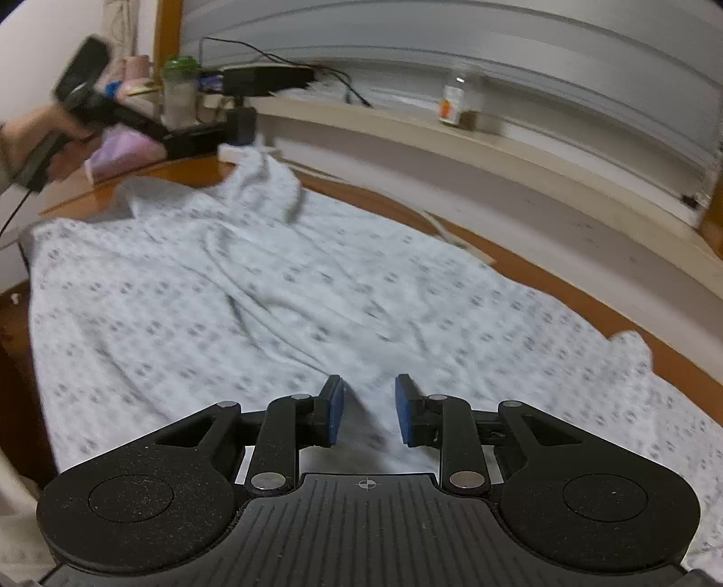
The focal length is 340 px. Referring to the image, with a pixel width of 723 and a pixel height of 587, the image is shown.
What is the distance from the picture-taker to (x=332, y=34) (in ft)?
1.442

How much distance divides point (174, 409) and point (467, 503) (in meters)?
0.161

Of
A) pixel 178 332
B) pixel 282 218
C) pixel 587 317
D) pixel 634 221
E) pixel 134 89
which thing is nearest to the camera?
pixel 178 332

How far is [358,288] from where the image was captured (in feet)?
0.810

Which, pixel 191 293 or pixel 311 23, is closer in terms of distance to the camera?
pixel 191 293

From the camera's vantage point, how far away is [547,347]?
0.224 metres

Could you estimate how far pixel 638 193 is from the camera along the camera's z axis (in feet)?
0.972

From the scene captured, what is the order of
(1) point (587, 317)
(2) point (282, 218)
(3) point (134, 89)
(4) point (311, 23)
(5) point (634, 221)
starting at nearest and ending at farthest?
(5) point (634, 221)
(1) point (587, 317)
(2) point (282, 218)
(4) point (311, 23)
(3) point (134, 89)

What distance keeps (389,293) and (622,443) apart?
0.650 ft

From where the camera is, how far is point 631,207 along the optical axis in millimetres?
225

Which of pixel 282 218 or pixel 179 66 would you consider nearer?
pixel 282 218

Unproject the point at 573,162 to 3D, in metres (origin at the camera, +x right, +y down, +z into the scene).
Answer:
(0.250, -0.173, 0.339)

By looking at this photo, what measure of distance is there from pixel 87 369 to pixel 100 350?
0.018 meters

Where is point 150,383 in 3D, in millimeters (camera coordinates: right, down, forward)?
(-127, 47, 162)

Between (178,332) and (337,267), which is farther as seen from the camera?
(337,267)

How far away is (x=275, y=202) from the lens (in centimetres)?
35.5

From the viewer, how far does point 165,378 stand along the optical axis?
16.7 centimetres

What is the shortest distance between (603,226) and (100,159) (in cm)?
72.7

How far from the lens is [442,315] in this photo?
0.236 meters

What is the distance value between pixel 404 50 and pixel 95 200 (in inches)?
20.03

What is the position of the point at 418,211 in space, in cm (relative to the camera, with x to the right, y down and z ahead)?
(5.2, -10.0, 36.0)

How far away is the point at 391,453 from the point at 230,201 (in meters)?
0.320

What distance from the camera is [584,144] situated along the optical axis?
32.1cm
